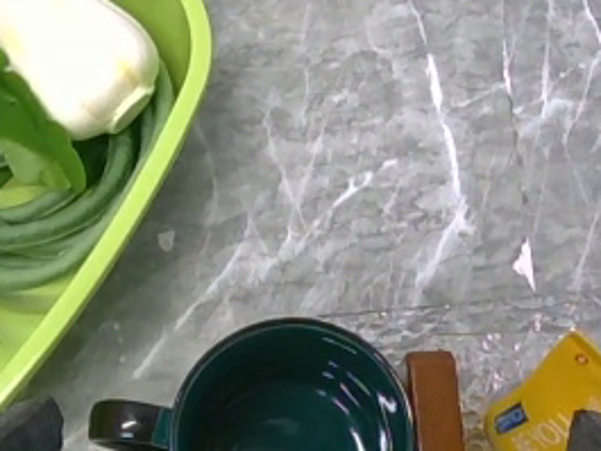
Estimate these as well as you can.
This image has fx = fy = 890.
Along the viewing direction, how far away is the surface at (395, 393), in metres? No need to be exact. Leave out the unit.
0.32

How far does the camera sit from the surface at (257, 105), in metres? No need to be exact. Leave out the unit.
0.47

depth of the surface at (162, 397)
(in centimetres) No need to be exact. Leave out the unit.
41

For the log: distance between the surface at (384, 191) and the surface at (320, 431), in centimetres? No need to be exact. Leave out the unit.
13

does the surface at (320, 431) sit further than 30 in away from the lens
No.

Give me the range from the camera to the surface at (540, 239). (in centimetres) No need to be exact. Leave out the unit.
45

